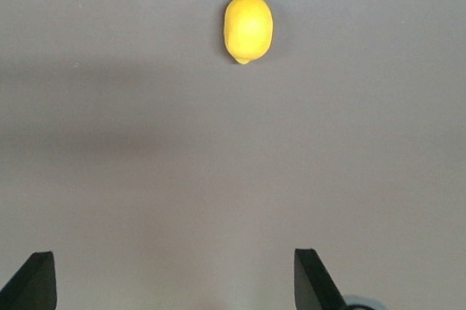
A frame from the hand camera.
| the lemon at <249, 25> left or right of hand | right |
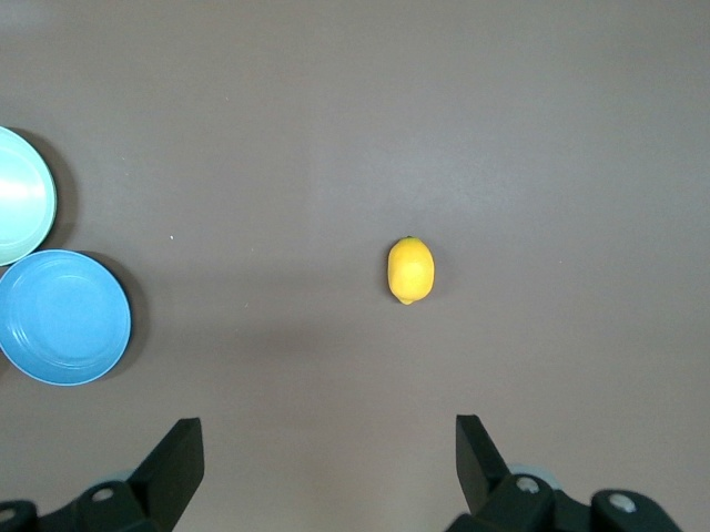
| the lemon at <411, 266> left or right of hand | right |
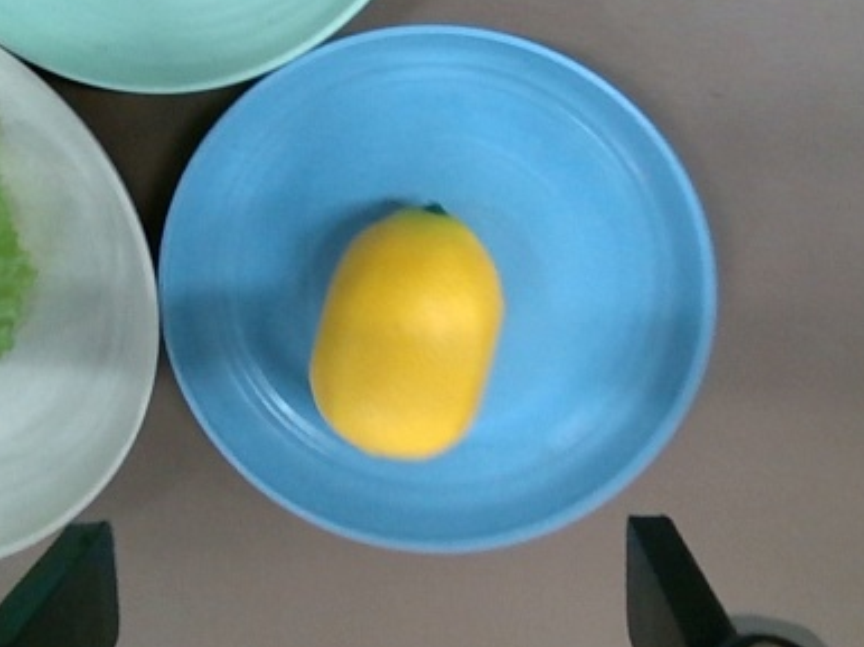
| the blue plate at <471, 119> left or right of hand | right |
